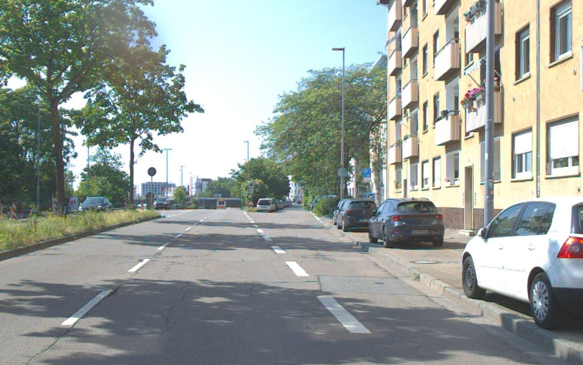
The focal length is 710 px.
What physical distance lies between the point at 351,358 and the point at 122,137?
3825 centimetres

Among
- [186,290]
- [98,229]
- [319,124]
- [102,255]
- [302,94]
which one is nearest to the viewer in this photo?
[186,290]

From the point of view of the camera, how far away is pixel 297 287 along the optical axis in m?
12.4

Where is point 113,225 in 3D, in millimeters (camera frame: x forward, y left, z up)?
(31388, 7945, -1819)

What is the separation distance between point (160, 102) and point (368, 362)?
118 feet

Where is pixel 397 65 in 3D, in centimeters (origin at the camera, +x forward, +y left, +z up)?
(4411, -650, 687)

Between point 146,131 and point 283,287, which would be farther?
point 146,131

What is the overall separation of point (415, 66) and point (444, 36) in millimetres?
9251

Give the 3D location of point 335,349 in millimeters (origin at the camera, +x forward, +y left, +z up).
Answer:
(7333, -457, -1644)

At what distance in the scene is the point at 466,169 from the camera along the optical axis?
91.7 feet

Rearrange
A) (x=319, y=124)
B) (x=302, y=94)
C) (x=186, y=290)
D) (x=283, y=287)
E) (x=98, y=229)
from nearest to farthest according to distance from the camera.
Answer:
(x=186, y=290) < (x=283, y=287) < (x=98, y=229) < (x=319, y=124) < (x=302, y=94)

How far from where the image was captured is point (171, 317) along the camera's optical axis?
8.90 m

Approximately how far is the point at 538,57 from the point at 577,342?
14.0 meters

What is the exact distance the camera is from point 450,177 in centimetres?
3149

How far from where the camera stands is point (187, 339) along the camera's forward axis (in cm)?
751

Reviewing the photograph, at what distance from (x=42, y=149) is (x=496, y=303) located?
2732 inches

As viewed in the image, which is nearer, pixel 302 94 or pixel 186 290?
pixel 186 290

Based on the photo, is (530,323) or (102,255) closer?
(530,323)

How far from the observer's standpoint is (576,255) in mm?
7946

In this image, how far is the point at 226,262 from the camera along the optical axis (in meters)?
16.6

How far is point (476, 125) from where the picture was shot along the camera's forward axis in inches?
973

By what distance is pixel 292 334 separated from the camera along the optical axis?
7.94 metres

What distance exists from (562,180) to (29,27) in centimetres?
1851
